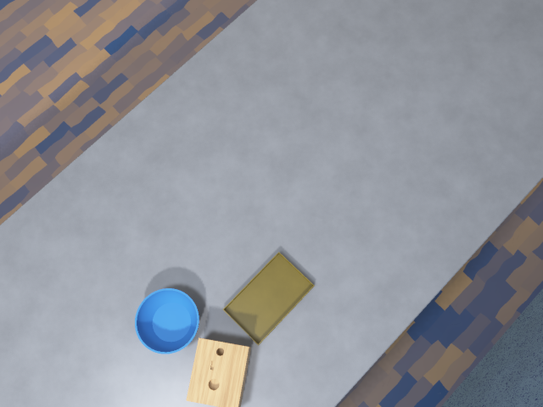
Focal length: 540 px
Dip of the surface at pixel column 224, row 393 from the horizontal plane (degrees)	0
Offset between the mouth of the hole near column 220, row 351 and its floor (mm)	19
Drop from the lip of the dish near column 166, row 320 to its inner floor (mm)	42
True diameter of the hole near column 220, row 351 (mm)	13
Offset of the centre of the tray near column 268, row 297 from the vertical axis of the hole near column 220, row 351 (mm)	126
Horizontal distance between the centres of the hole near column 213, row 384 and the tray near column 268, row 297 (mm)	174
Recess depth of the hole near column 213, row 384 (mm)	10
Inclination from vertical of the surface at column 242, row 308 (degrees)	90
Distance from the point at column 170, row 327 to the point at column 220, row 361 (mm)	130
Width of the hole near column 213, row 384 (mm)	19
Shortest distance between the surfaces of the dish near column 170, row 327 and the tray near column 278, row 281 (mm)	46
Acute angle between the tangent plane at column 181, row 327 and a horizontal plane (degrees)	0
